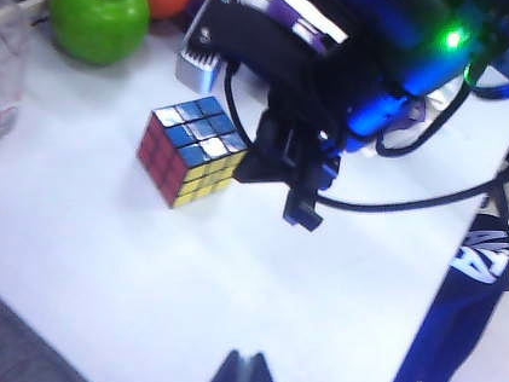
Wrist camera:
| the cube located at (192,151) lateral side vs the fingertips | left |
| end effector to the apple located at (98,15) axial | 36.5 centimeters |
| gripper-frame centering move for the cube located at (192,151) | 7.1 centimeters left / 12.2 centimeters down |
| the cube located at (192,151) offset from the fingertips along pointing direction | 28.1 centimeters |
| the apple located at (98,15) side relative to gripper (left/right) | left |
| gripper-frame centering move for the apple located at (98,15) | 15.4 centimeters left / 4.6 centimeters down |
